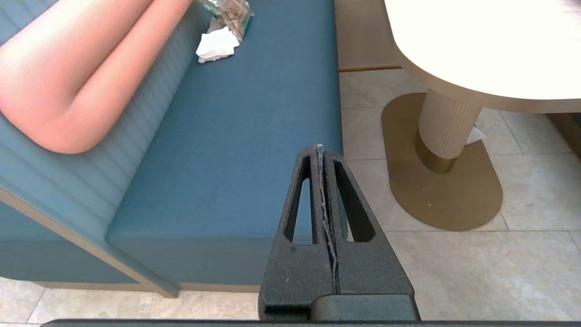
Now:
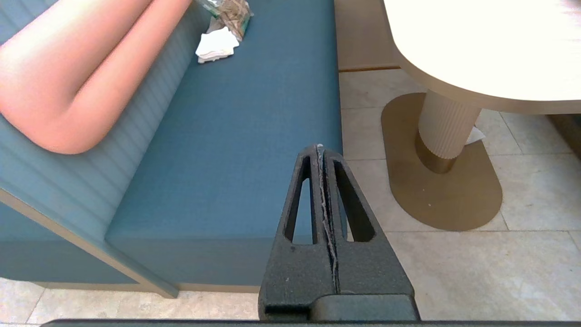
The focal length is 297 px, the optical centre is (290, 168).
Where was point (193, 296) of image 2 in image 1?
[193, 295]
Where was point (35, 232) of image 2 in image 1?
[36, 232]
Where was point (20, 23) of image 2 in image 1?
[21, 22]
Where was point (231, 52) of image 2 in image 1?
[232, 51]
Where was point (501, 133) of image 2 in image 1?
[501, 133]
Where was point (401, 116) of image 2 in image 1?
[401, 116]
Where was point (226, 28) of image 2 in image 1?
[226, 28]
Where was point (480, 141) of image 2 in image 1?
[480, 140]
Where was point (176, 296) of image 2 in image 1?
[176, 296]
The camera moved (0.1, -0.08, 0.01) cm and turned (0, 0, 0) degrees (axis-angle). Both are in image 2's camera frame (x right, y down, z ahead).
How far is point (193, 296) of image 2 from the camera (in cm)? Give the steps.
Same point in image 1: (193, 295)
Lens distortion: small
With the camera's turn undone = (193, 295) rotated by (0, 0, 0) degrees = (193, 295)
Shift in y = 295 - 296 = -1 px, too small to triangulate
Estimated depth ~ 93.6 cm
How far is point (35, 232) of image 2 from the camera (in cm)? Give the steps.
Same point in image 1: (36, 232)
Lens distortion: small
With the camera's turn undone = (36, 232) rotated by (0, 0, 0) degrees = (36, 232)
Shift in x = 36 - 35 = 1 px, too small to triangulate
Estimated depth ~ 62.7 cm
